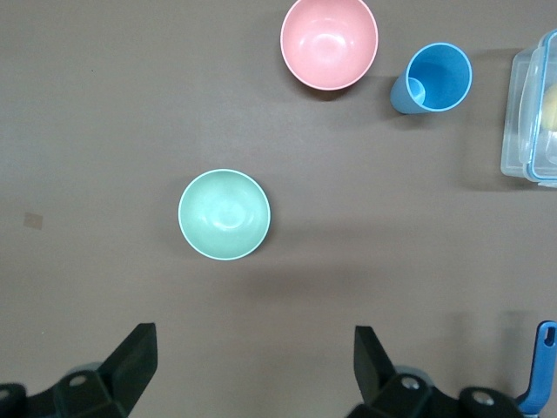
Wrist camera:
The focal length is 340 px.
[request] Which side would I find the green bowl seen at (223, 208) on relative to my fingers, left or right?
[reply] Hmm, left.
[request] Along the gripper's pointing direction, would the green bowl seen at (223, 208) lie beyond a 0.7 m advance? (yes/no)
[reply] no
